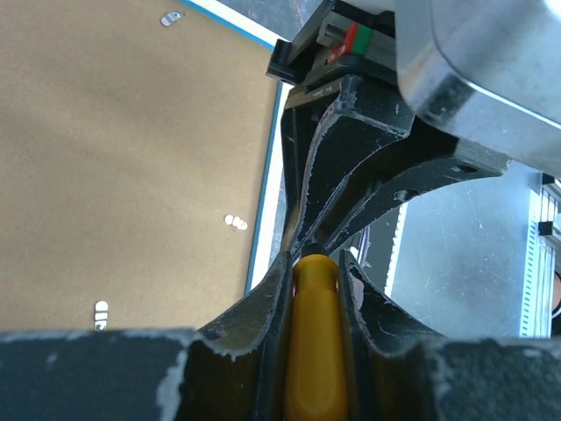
Question: Report the depth value at point (150, 266). Roughly is fine. Reply in plain English.
Answer: Roughly 33 centimeters.

Question: Which sits closer to the camera, point (108, 373) or point (389, 334), in this frame? Reply in plain English.
Answer: That's point (108, 373).

Question: Need the closer of point (321, 317) and point (393, 217) to the camera. Reply in plain English.
Answer: Point (321, 317) is closer to the camera.

Question: I'd like to know which is nearer the camera: point (365, 233) or point (428, 140). Reply in plain English.
Answer: Closer: point (428, 140)

Question: Find the real distance, not the image one, between point (321, 317) and point (108, 373). Roughly is fine. Reply in plain English.
Answer: I'd say 8 centimeters.

